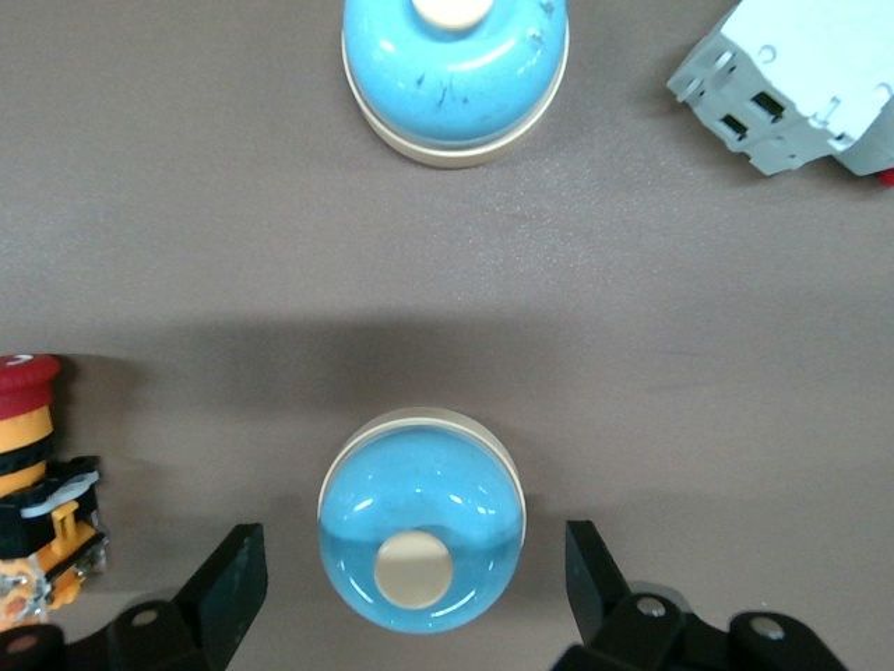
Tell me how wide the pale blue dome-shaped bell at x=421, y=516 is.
5.8 cm.
